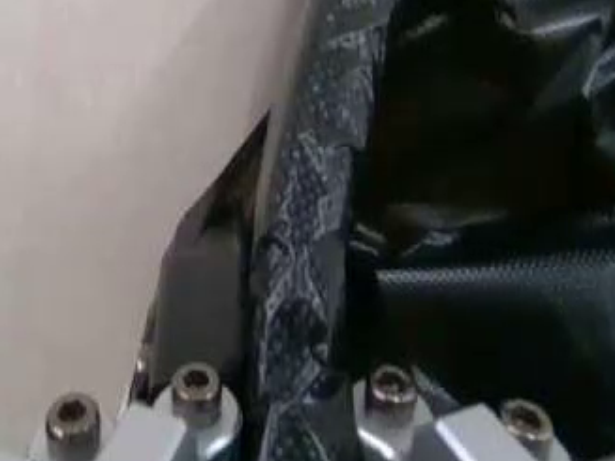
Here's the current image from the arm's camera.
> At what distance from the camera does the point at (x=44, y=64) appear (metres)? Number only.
0.343
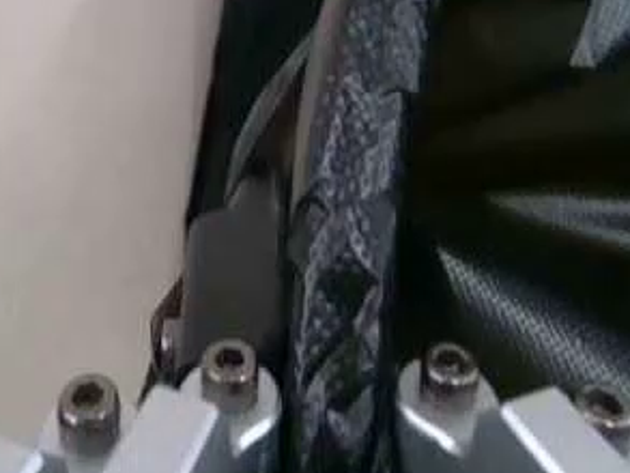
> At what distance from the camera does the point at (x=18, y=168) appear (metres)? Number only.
0.369
